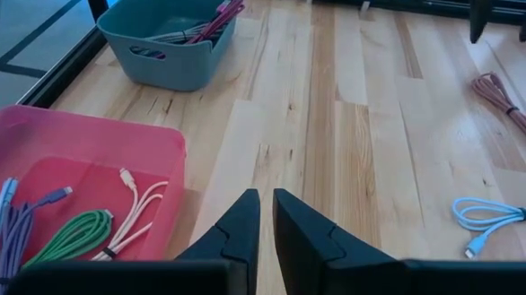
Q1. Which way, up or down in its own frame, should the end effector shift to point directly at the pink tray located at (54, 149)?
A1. Down.

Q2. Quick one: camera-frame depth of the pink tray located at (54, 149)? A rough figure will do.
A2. 31cm.

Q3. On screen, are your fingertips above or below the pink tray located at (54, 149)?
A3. Below.

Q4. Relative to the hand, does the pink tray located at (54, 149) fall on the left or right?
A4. Left.

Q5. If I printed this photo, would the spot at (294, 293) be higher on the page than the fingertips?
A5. No.

